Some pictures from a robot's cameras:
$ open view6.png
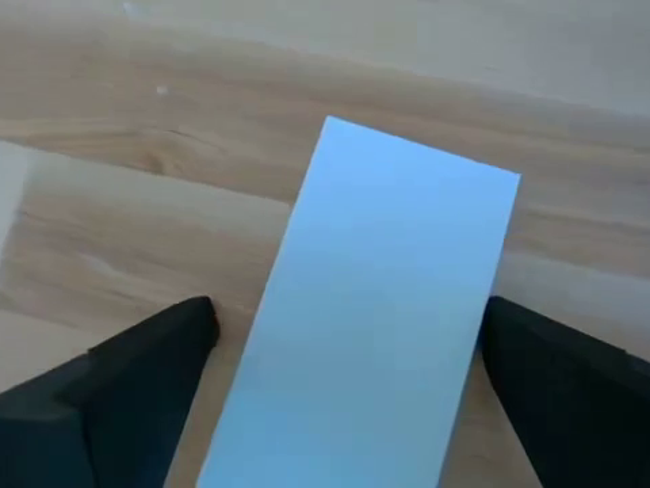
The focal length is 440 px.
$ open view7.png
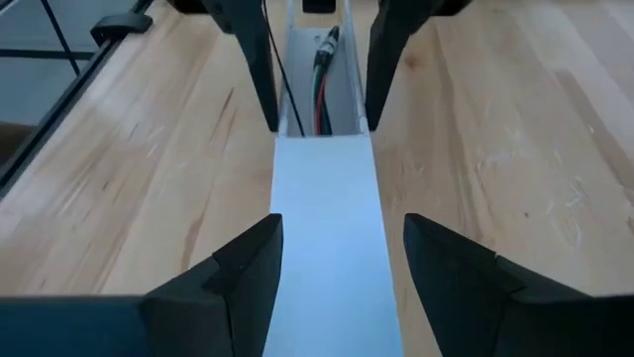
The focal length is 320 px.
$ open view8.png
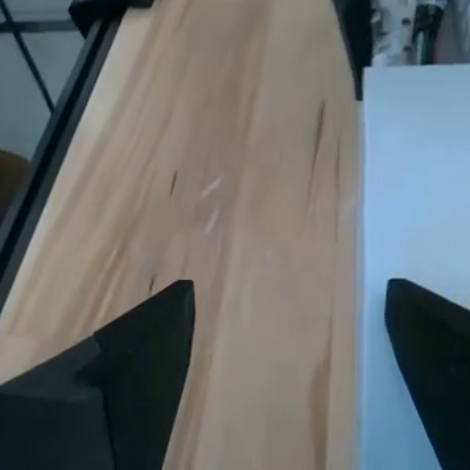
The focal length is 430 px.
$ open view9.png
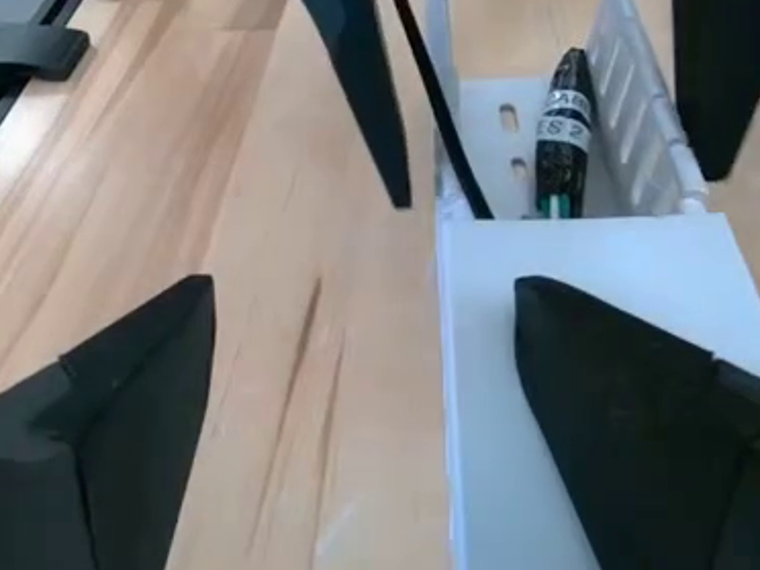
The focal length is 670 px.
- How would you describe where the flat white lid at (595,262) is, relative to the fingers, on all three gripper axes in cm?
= right: 3.7 / up: 0.8 / forward: 0.3
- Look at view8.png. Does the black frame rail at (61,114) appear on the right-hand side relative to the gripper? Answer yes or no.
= No
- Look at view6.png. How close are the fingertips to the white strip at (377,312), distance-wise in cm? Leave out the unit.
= 1.3
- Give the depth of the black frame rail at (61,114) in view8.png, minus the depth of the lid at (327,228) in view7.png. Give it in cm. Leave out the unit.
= 10.0
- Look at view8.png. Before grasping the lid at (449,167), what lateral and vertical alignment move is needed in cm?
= right: 4.5 / up: 3.0
